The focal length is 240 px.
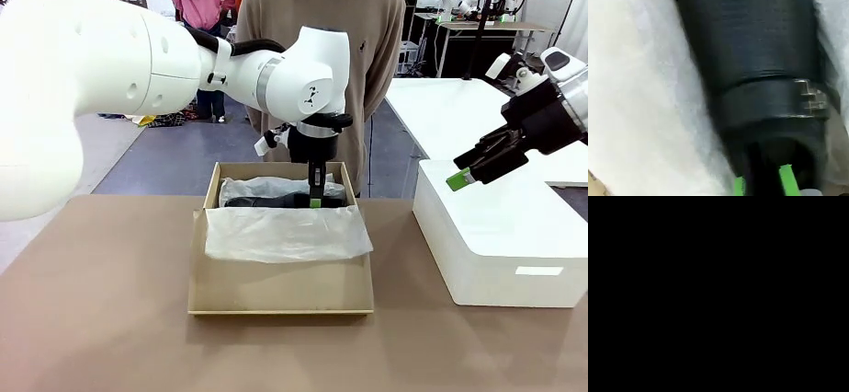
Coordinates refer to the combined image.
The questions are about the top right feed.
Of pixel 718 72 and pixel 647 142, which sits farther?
pixel 647 142

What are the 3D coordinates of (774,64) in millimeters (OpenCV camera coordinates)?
(30, -19, 130)

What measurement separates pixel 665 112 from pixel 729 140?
0.141ft

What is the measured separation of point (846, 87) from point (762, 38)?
0.080 m

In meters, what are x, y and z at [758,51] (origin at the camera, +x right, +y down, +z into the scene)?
(0.022, -0.026, 0.130)

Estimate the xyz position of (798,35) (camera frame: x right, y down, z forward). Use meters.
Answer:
(0.047, -0.037, 0.135)

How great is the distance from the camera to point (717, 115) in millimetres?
141

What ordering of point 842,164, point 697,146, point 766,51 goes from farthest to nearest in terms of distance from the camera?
point 842,164, point 697,146, point 766,51

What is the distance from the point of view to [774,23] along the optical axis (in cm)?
13.0

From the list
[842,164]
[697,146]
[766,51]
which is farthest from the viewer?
[842,164]

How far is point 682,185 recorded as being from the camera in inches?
6.53

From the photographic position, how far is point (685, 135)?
0.497 feet

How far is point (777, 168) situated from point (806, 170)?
0.73 inches

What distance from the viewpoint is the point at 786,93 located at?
128 millimetres

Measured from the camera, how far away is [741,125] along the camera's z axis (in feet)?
0.428

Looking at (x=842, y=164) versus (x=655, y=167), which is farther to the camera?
(x=842, y=164)

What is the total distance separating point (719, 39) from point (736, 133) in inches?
2.10

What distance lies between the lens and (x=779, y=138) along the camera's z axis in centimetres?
12.9

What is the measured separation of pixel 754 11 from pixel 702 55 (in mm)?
40

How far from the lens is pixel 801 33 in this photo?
0.446 ft

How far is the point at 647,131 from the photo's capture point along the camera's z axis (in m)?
0.155

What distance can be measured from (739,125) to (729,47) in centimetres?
4.3
